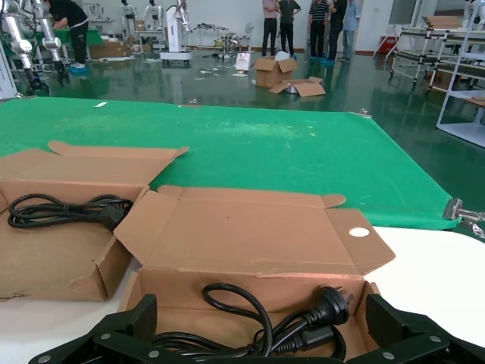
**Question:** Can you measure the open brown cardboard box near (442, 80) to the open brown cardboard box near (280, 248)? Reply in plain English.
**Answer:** The distance from the open brown cardboard box near (442, 80) to the open brown cardboard box near (280, 248) is 4.167m.

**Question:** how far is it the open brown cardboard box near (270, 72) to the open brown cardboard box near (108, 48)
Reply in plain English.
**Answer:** The distance from the open brown cardboard box near (270, 72) to the open brown cardboard box near (108, 48) is 3.667m.

